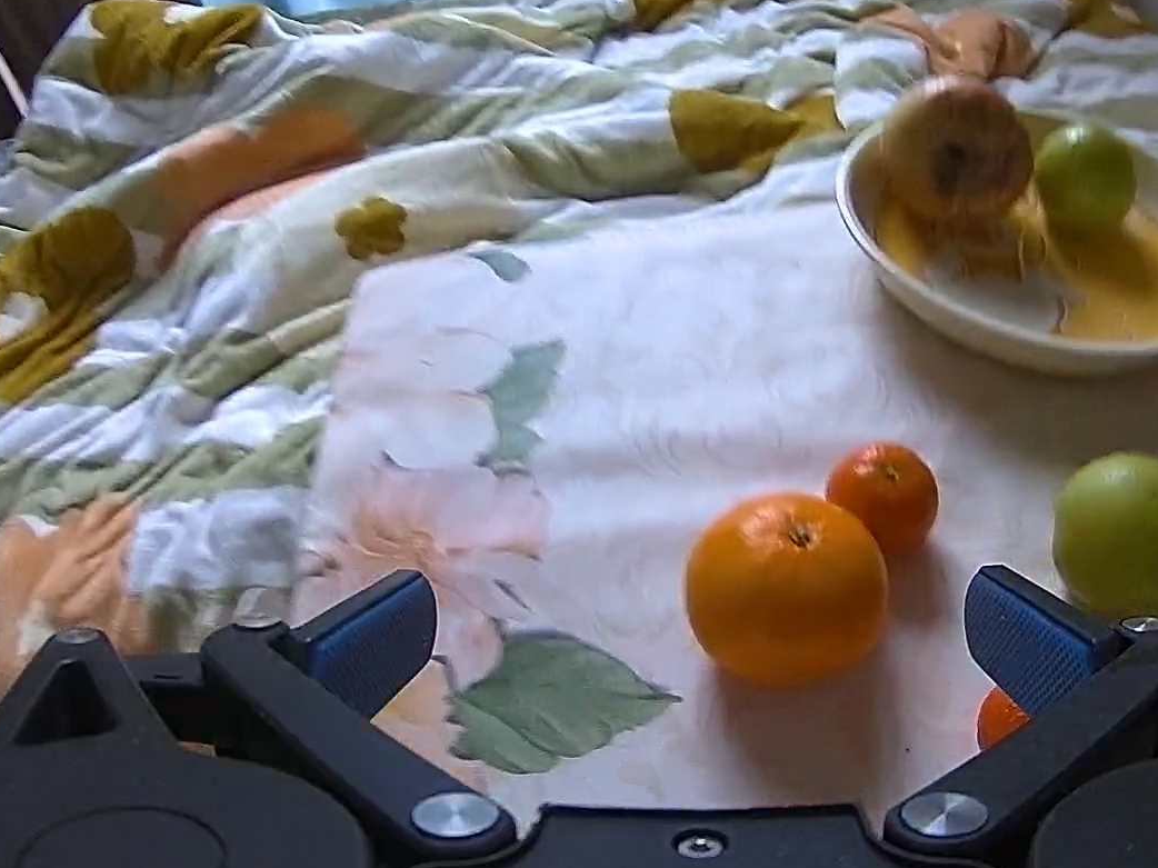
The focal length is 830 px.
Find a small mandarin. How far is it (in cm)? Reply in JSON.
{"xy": [882, 496], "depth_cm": 24.9}
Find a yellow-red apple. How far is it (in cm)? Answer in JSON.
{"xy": [955, 157], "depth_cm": 34.1}
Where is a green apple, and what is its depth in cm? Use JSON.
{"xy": [1088, 173], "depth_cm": 34.7}
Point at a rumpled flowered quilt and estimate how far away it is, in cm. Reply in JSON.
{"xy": [255, 190], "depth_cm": 75.2}
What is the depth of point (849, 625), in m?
0.217
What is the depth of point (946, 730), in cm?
22.0
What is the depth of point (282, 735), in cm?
7.0
